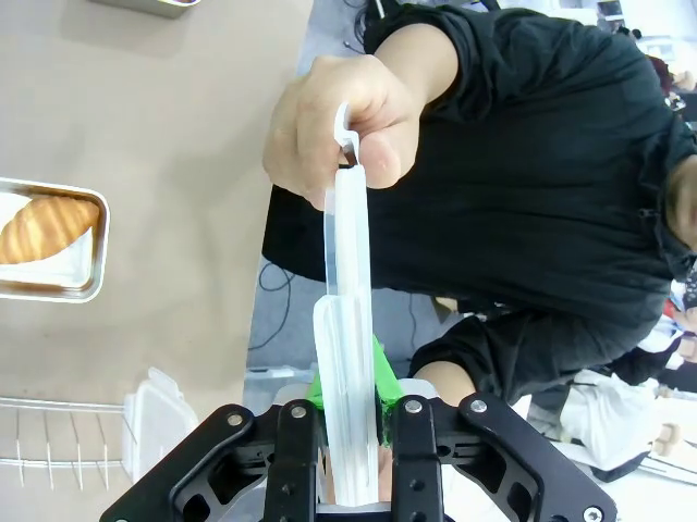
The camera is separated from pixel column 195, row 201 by 51.7 centimetres.
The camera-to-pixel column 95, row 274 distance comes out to 42.3 centimetres.
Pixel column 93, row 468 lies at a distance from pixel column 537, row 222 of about 67.4 centimetres.
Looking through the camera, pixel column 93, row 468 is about 42.7 centimetres away.
